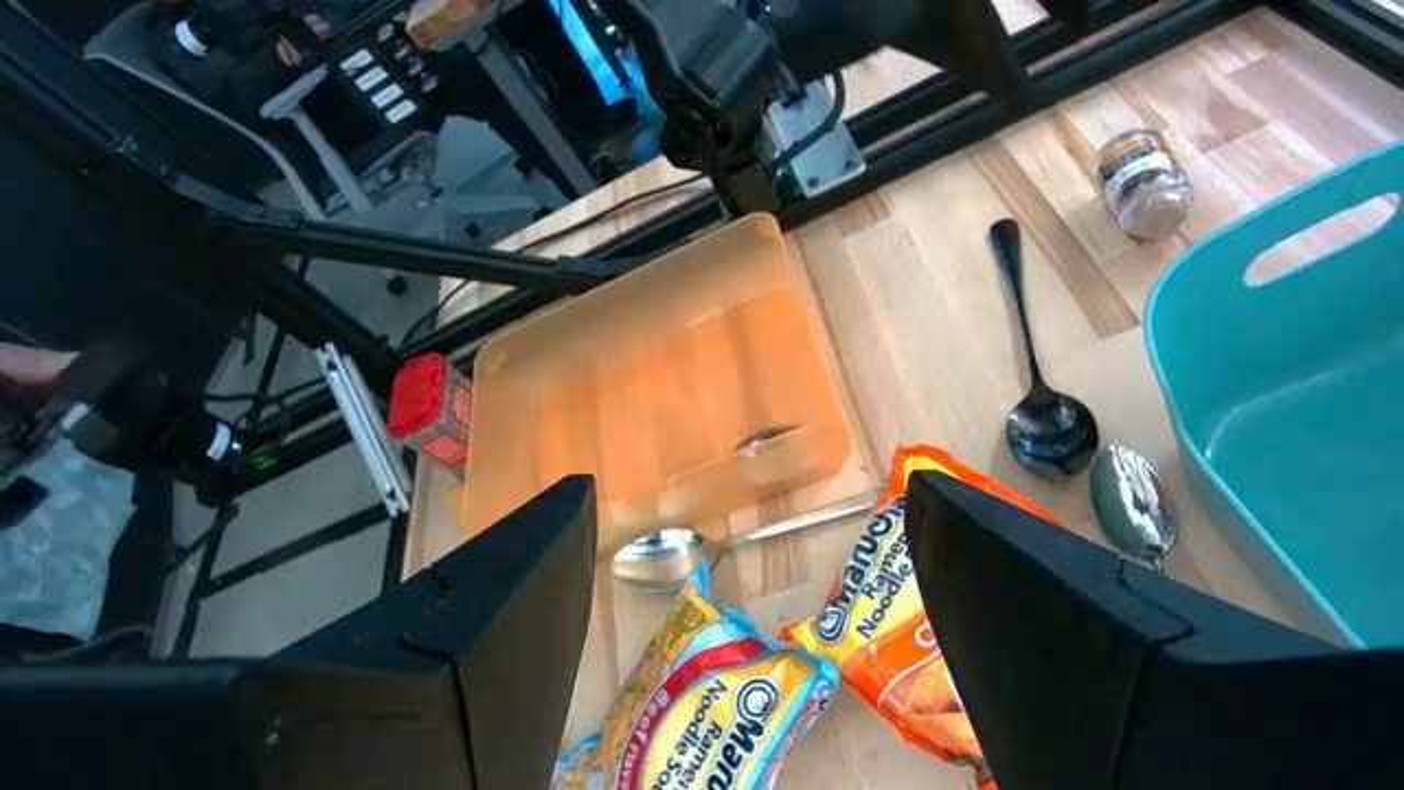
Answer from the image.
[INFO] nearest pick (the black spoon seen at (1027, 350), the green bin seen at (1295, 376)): green bin
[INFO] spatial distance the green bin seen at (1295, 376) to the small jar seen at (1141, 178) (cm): 13.7
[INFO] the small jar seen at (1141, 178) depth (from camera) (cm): 40.6
